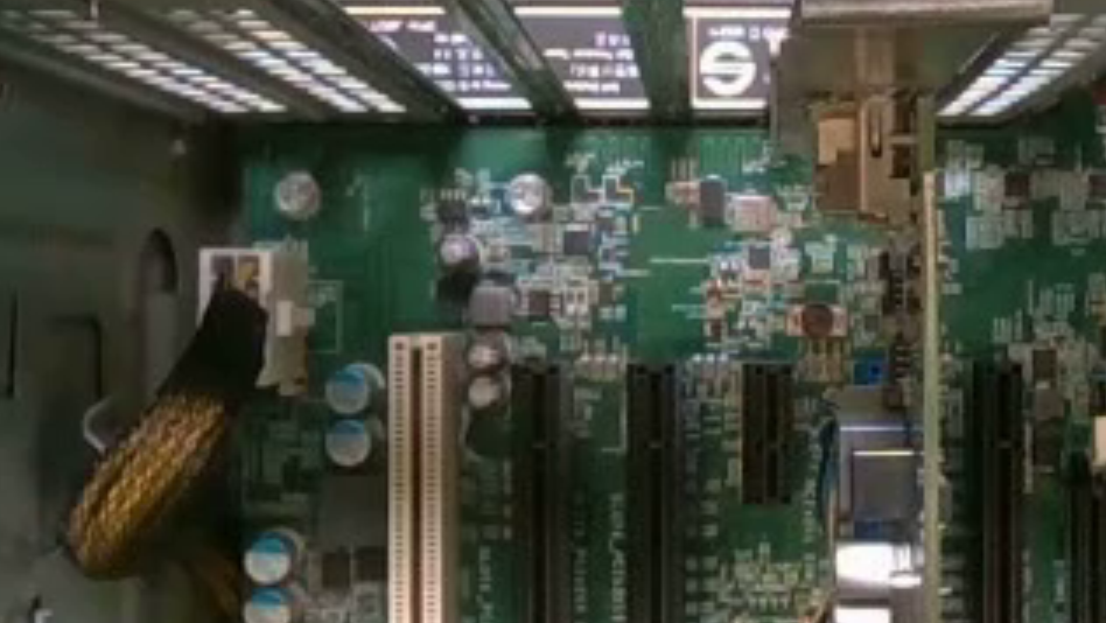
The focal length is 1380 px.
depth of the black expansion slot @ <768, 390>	9.9 inches.
